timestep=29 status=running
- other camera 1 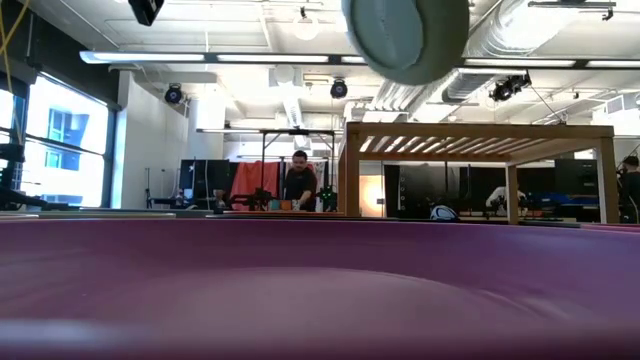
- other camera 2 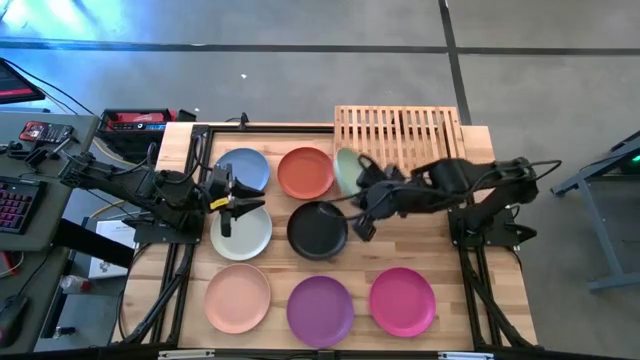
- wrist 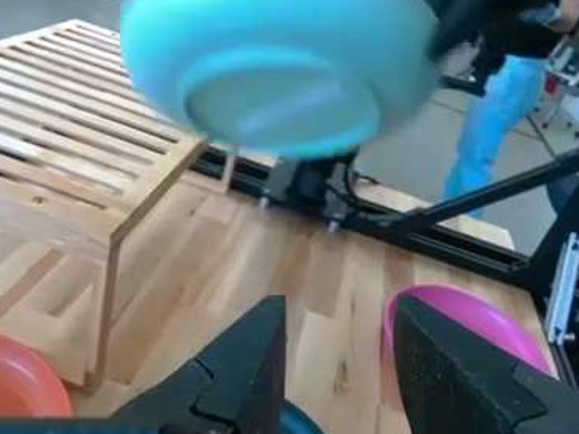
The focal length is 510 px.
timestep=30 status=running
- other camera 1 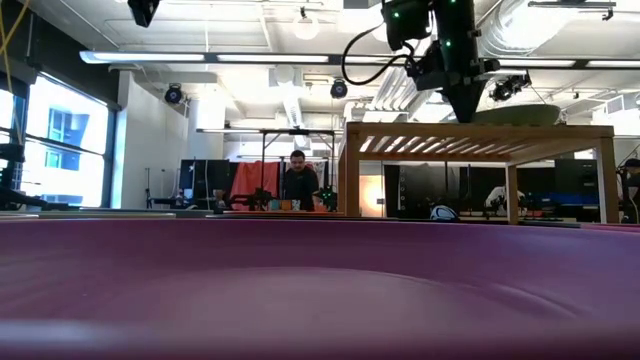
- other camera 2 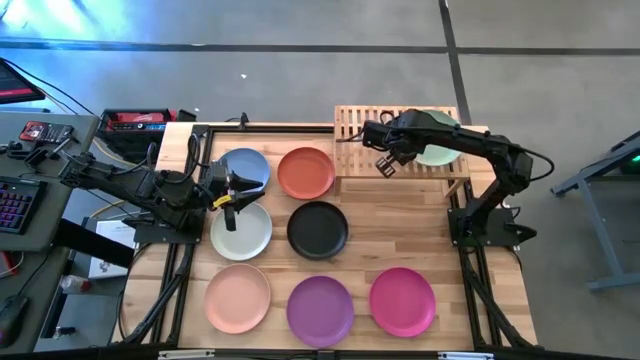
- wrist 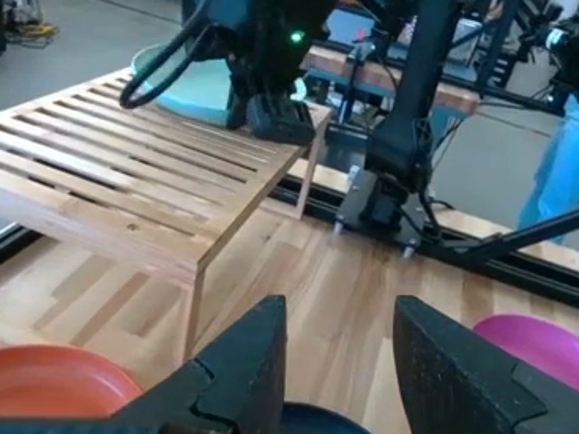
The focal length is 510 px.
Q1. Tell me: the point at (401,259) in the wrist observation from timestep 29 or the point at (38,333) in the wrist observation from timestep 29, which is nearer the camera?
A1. the point at (38,333) in the wrist observation from timestep 29

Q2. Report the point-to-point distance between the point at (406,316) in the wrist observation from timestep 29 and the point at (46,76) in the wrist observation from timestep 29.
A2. approximately 51.8cm

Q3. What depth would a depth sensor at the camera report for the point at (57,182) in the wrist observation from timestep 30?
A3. approximately 39.8cm

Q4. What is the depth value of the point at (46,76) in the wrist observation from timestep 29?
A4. approximately 51.3cm

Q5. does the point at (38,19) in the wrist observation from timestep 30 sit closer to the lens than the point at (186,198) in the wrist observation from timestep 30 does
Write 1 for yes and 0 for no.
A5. 0

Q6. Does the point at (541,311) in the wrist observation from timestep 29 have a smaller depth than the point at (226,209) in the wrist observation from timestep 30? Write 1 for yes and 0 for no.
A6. 0

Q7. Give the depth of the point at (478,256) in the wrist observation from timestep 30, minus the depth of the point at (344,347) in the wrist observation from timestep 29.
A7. 18.2cm

